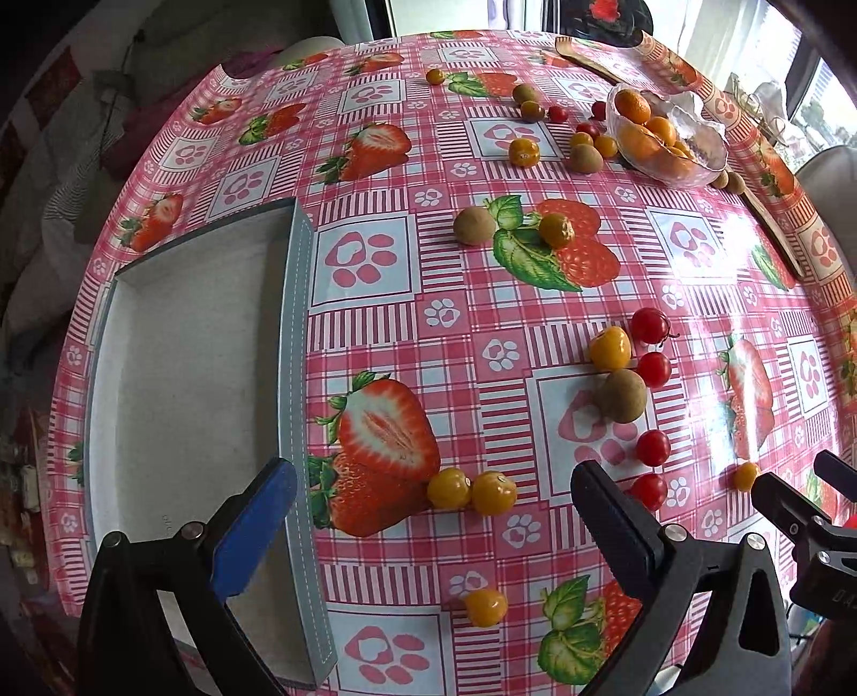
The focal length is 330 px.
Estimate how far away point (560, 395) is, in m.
0.165
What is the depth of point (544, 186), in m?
0.209
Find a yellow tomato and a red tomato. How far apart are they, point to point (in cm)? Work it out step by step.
Yellow tomato: pixel (448, 491), depth ≈ 14.4 cm
Red tomato: pixel (653, 445), depth ≈ 13.8 cm
Offset across the image ≈ 10.7 cm
Depth offset = 14.4 − 13.8 = 0.6 cm
Distance = √(offset across the image² + depth offset²) = √(10.7² + 0.6²) = 10.7 cm
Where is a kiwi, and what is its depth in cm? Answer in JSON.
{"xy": [620, 400], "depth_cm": 14.2}
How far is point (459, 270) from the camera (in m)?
0.192
